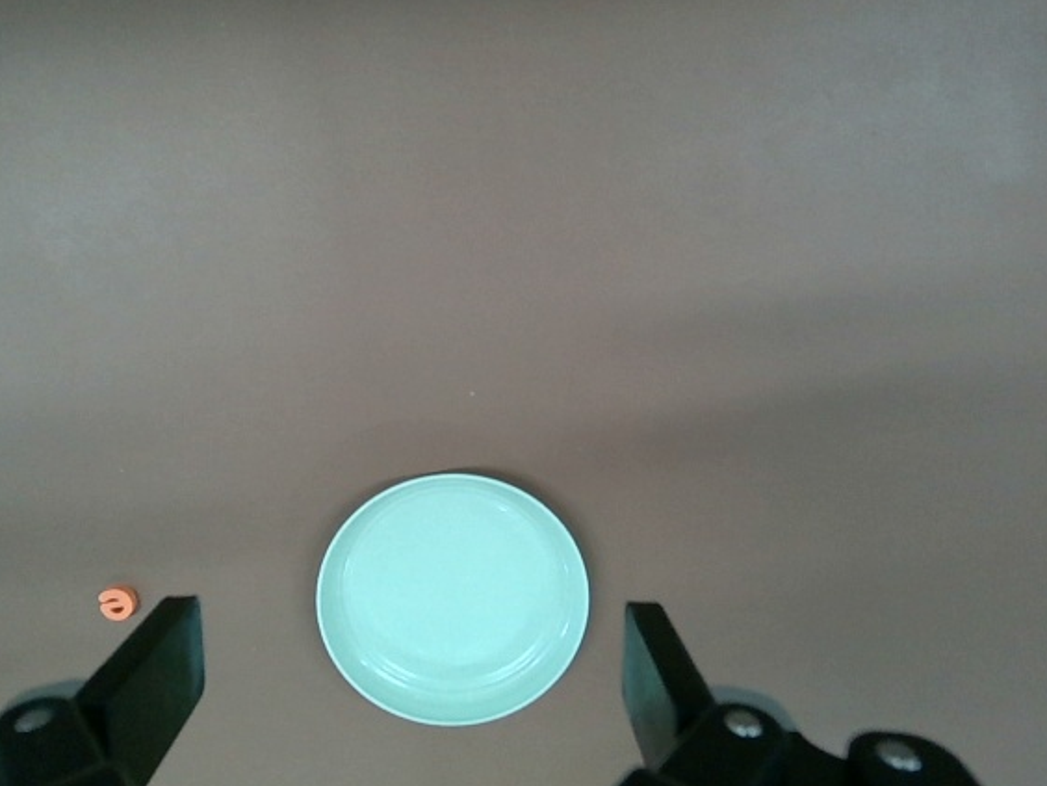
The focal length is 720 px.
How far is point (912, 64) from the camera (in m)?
0.48
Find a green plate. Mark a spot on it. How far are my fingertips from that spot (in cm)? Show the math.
Where the fingertips would meet: at (419, 617), depth ≈ 16.4 cm
Green plate: at (452, 584), depth ≈ 54.3 cm
Forward = object depth - fingertip depth = 54.3 - 16.4 = 37.9 cm
Right of the fingertips ≈ 0.0 cm
Down from the fingertips ≈ 11.3 cm
Straight-line distance = √(forward² + right² + down²) = √(37.9² + 0.0² + 11.3²) = 39.5 cm
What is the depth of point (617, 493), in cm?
53.2
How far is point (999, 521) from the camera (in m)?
0.54
